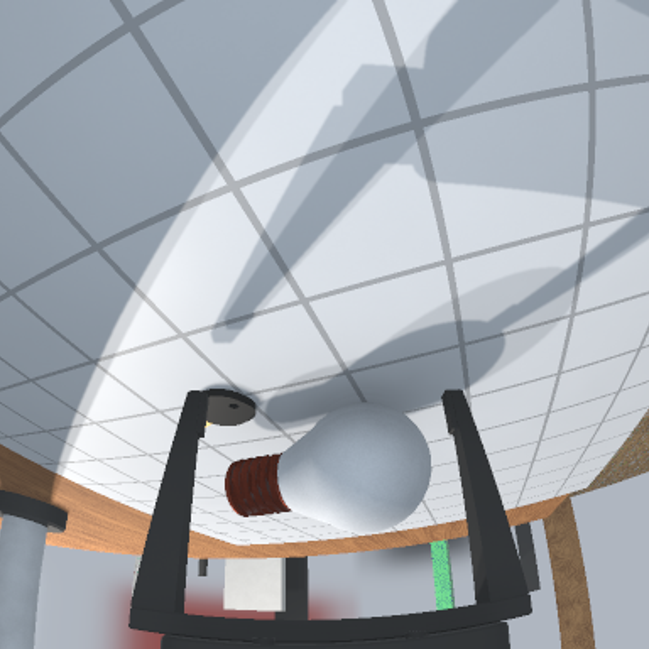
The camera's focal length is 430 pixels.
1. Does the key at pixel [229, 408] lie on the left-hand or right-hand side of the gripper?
left
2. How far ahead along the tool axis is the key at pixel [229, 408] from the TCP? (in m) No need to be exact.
0.01m
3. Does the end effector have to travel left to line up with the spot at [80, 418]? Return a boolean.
true
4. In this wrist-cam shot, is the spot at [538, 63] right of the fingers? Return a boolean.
true
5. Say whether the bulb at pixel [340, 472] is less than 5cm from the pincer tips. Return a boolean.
true
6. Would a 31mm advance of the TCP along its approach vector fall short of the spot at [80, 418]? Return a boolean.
false
